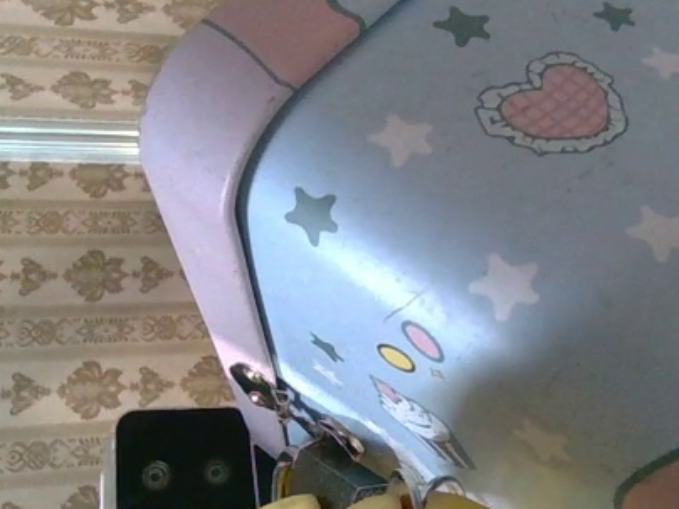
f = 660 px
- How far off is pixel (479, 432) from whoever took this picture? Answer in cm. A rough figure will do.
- Its depth is about 8cm.
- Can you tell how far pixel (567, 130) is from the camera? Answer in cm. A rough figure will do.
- 7cm from the camera.
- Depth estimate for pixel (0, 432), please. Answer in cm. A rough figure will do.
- About 74cm from the camera.
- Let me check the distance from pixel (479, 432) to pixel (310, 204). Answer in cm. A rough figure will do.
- My estimate is 4cm.
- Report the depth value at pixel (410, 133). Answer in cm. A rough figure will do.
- Around 7cm.
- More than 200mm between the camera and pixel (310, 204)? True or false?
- false
